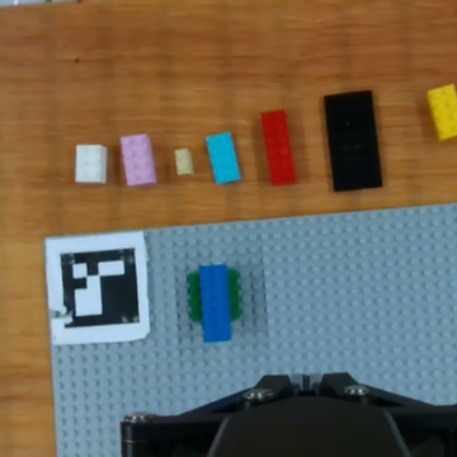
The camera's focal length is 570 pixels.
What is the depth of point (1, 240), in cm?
38.9
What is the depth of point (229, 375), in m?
0.38
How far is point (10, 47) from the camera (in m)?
0.39
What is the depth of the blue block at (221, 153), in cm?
38.0
